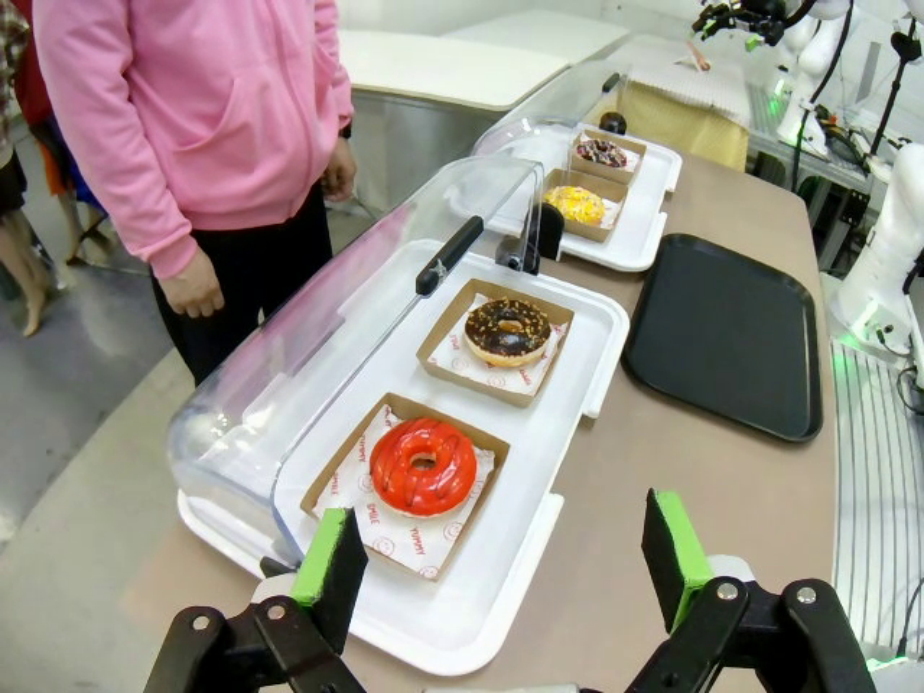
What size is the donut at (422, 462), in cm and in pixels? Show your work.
Real size: about 9.1 cm
Opposite edges: (370, 467), (475, 467)
Size in the image = 475 - 370 = 105 px
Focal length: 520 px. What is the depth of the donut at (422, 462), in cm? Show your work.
Distance from the camera = focal length * real size / size in the image = 520 * 9.1 / 105 = 45.1 cm
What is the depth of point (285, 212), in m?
0.777
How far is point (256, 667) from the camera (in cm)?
8.9
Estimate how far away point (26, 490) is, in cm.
125.2
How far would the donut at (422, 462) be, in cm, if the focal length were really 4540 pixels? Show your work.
Distance from the camera = focal length * real size / size in the image = 4540 * 9.1 / 105 = 393.5 cm
